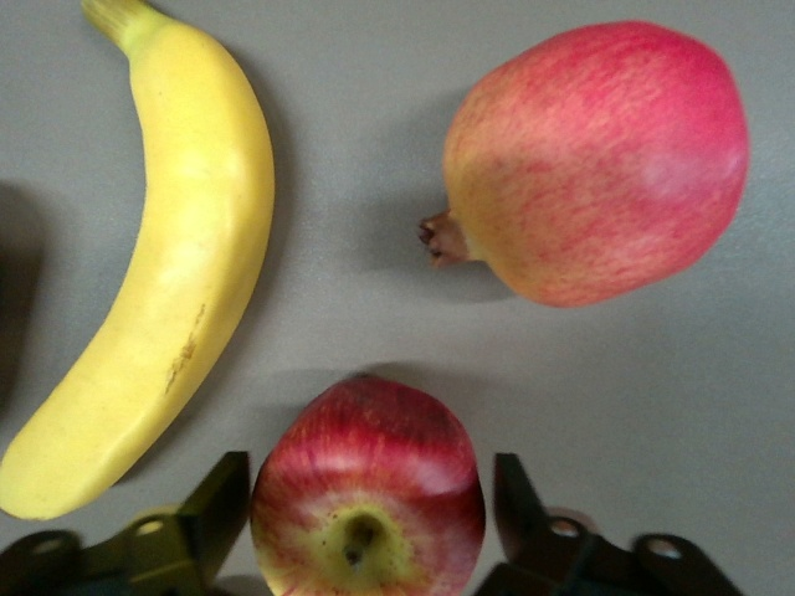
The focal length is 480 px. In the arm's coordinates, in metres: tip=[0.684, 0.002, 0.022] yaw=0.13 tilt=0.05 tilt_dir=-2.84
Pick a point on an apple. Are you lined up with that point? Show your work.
Apple: at (368, 496)
Spot straight below the gripper: (371, 485)
Offset right in the image ≈ 0.004 m
Offset up in the image ≈ 0.017 m (measured in the arm's xy plane; from this camera angle, the point appears below the landing spot)
Image right, in the arm's axes = (cos(yaw), sin(yaw)) = (cos(0.13), sin(0.13)) = (0.992, 0.130)
Image up, in the arm's axes = (-sin(yaw), cos(yaw)) = (-0.130, 0.992)
Move = offset right · image right + offset up · image up = 0.004 · (0.992, 0.130) + 0.017 · (-0.130, 0.992) = (0.002, 0.017) m
Target = tip + move = (0.684, 0.002) + (0.002, 0.017) = (0.686, 0.019) m
Distance to move = √(0.002² + 0.017²) = 0.017 m
Lined up (within 0.02 m)? 0.017 < 0.02, so yes
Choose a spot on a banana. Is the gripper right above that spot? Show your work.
Banana: at (175, 313)
Spot straight below the gripper: (371, 485)
Offset right in the image ≈ -0.058 m
Offset up in the image ≈ 0.061 m
Image right, in the arm's axes = (cos(yaw), sin(yaw)) = (cos(0.13), sin(0.13)) = (0.992, 0.130)
Image up, in the arm's axes = (-sin(yaw), cos(yaw)) = (-0.130, 0.992)
Move = offset right · image right + offset up · image up = -0.058 · (0.992, 0.130) + 0.061 · (-0.130, 0.992) = (-0.065, 0.053) m
Target = tip + move = (0.684, 0.002) + (-0.065, 0.053) = (0.619, 0.055) m
Distance to move = √((-0.065)² + 0.053²) = 0.084 m
Lined up (within 0.02 m)? 0.084 ≥ 0.02, so no
